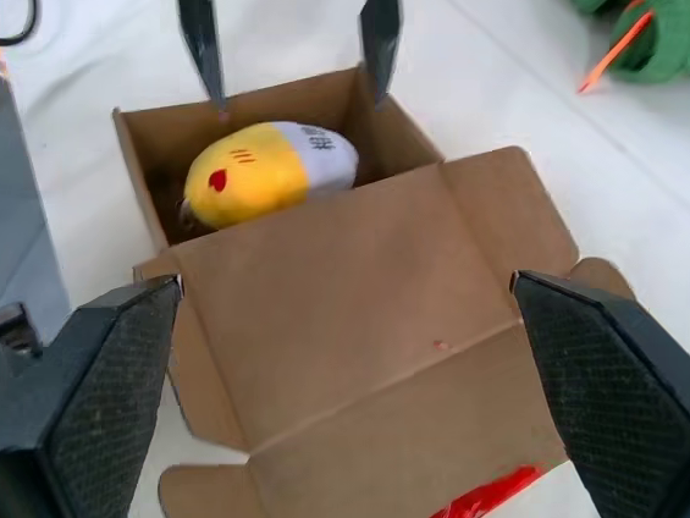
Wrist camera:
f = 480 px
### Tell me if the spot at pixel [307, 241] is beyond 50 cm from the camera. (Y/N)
N

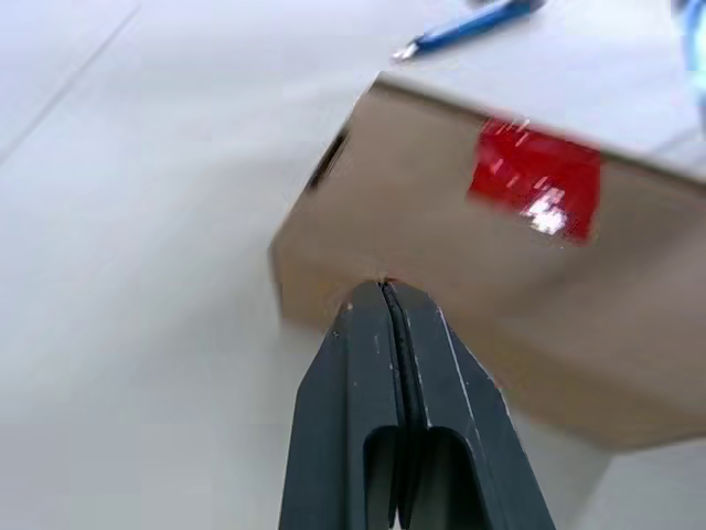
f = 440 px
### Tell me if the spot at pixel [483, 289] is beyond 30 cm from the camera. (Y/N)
N

